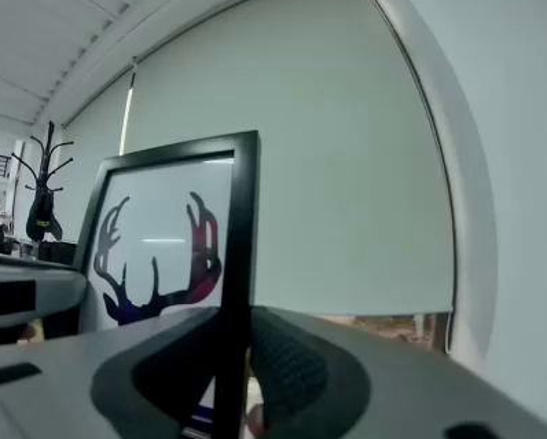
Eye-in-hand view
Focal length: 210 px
1. Could you work out the distance between the spot at pixel [265, 197] and the spot at pixel [92, 123] (cm)? Return JSON.
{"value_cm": 191.8}
2. Can you estimate how far the spot at pixel [323, 73] is from the spot at pixel [316, 332] (cm)? Return JSON.
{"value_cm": 101.5}
3. Which one is deeper in the image, the spot at pixel [316, 332] or the spot at pixel [194, 102]? Return JSON.
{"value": "spot at pixel [194, 102]"}
4. So how far away from us is the spot at pixel [323, 73] in this picture (cm)? Return JSON.
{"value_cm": 79.9}
5. quick check: the spot at pixel [92, 123] or the spot at pixel [304, 156] closer to cam? Return JSON.
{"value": "spot at pixel [304, 156]"}
6. Can you tell if the spot at pixel [265, 197] is closer to the camera than the spot at pixel [99, 43]? Return JSON.
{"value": true}
7. Estimate the true distance between the spot at pixel [194, 102] and the spot at pixel [304, 156]. I need it in cm. Return JSON.
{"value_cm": 71.1}
